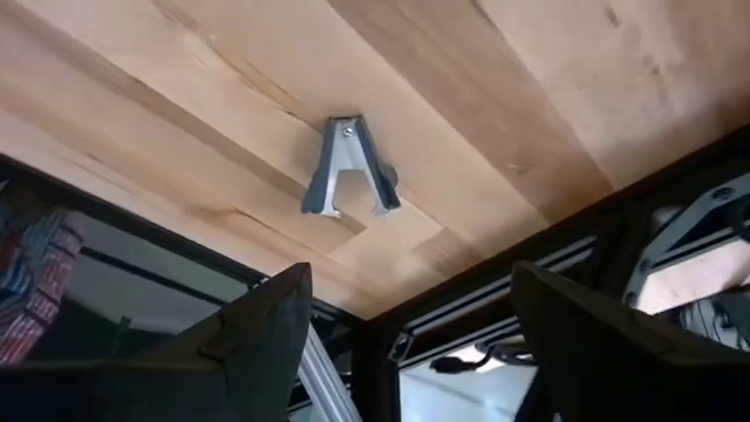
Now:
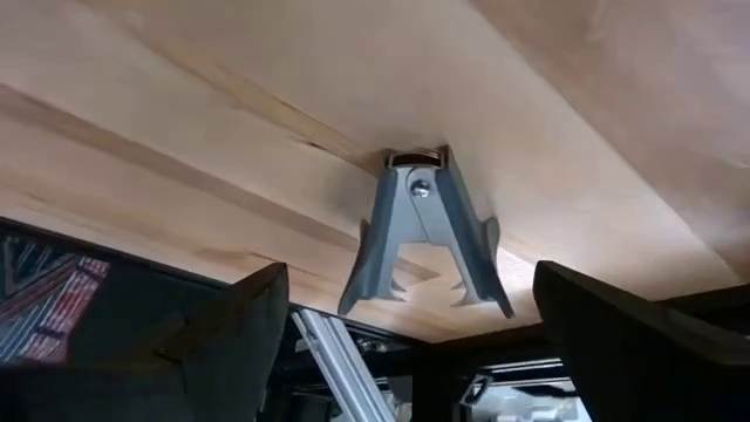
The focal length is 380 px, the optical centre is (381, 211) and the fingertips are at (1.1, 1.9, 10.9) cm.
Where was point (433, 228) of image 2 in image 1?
[355, 161]
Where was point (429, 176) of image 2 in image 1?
[352, 126]
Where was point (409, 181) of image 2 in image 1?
[342, 129]
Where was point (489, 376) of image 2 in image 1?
[409, 334]
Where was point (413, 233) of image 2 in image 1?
[344, 164]
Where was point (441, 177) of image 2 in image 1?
[358, 126]
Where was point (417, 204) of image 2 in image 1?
[346, 144]
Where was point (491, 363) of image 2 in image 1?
[409, 322]
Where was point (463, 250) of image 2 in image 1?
[374, 178]
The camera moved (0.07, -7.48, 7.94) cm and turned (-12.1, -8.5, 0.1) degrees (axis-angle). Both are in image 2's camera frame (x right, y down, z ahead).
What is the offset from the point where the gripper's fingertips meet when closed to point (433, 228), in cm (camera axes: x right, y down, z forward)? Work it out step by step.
In image 1: (355, 161)
Lens distortion: small
Without the rotation = (355, 161) rotated by (12.1, 8.5, -0.1) degrees = (412, 75)
Parallax in y = 75 − 228 = -153 px
Pixels from centre = 75 − 211 = -136 px
Depth = (focal length × move down − pixels from centre × move ahead) ÷ parallax = (380 × (-7.48) − (-136) × 7.94) ÷ (-153) = (-2842.4 − (-1079.84)) ÷ (-153) = -1762.56 ÷ (-153) = 11.5 cm
Right of the camera = (x − centre x) × depth ÷ focal length = (433 − 381) × 11.5 ÷ 380 = 1.6 cm
Down from the camera = (y − centre y) × depth ÷ focal length = (228 − 211) × 11.5 ÷ 380 = 0.5 cm
From the fingertips = (right, down, depth) − fingertips = (1.6, 0.5, 11.5) − (1.1, 1.9, 10.9) = (0.5, -1.4, 0.6) cm
Between the fingers? maybe
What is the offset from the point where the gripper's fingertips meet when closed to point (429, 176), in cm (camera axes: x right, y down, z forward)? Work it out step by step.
In image 1: (352, 126)
Lens distortion: small
Without the rotation = (352, 126) rotated by (12.1, 8.5, -0.1) degrees = (408, 36)
Parallax in y = 36 − 176 = -140 px
Pixels from centre = 36 − 211 = -175 px
Depth = (focal length × move down − pixels from centre × move ahead) ÷ parallax = (380 × (-7.48) − (-175) × 7.94) ÷ (-140) = (-2842.4 − (-1389.5)) ÷ (-140) = -1452.9 ÷ (-140) = 10.4 cm
Right of the camera = (x − centre x) × depth ÷ focal length = (429 − 381) × 10.4 ÷ 380 = 1.3 cm
Down from the camera = (y − centre y) × depth ÷ focal length = (176 − 211) × 10.4 ÷ 380 = -1.0 cm
From the fingertips = (right, down, depth) − fingertips = (1.3, -1.0, 10.4) − (1.1, 1.9, 10.9) = (0.2, -2.9, -0.5) cm
Between the fingers? no
